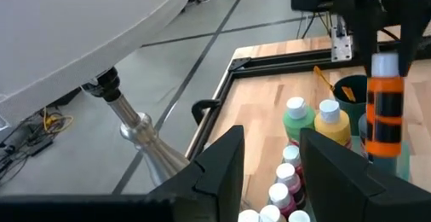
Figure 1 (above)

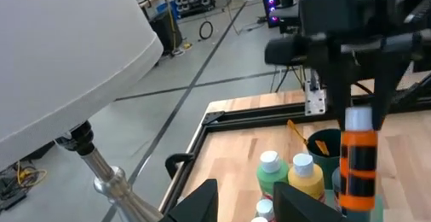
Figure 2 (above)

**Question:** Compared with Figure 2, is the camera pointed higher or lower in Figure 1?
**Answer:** lower

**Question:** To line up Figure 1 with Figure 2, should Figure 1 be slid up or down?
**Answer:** down

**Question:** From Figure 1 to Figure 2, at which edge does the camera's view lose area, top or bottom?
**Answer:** bottom

